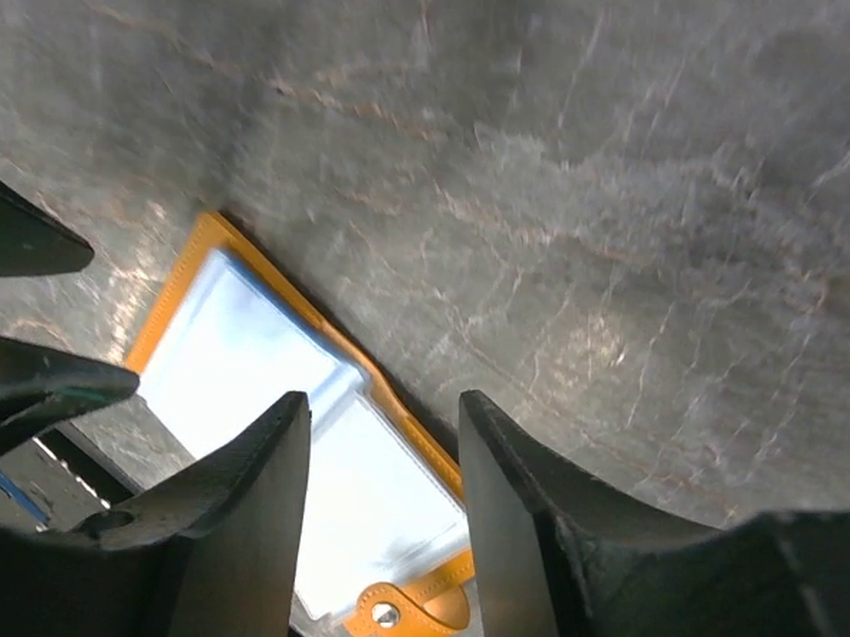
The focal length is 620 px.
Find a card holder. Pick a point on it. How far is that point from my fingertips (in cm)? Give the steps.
Where the fingertips would meet: pixel (384, 403), depth ≈ 14.9 cm
Card holder: pixel (238, 344), depth ≈ 22.9 cm
Forward = object depth - fingertip depth = 22.9 - 14.9 = 8.0 cm
Right of the fingertips ≈ -5.5 cm
Down from the fingertips ≈ -1.3 cm
Total distance = √(forward² + right² + down²) = √(8.0² + (-5.5)² + (-1.3)²) = 9.8 cm
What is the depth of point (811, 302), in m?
0.151
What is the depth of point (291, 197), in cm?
20.6
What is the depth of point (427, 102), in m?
0.173
